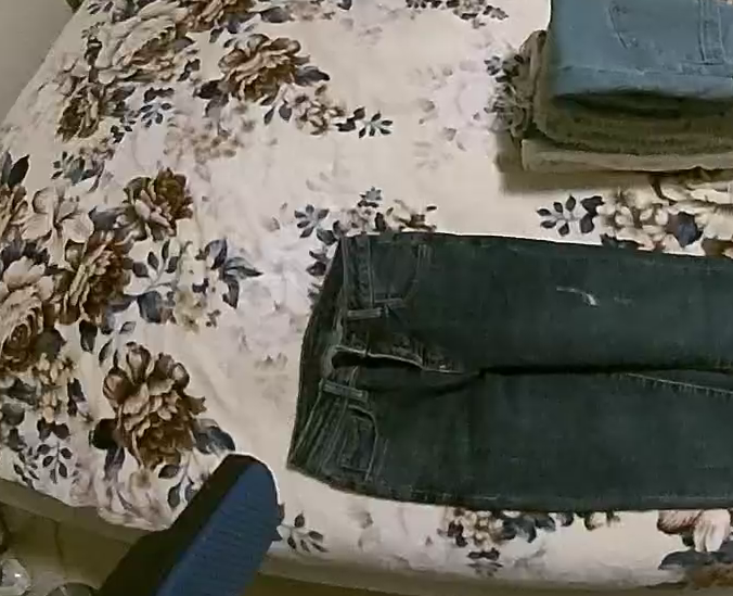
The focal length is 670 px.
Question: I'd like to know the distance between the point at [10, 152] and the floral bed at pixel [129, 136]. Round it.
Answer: 12 inches

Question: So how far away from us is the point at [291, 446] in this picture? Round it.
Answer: 31 inches

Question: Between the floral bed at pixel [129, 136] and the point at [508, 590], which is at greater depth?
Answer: the floral bed at pixel [129, 136]

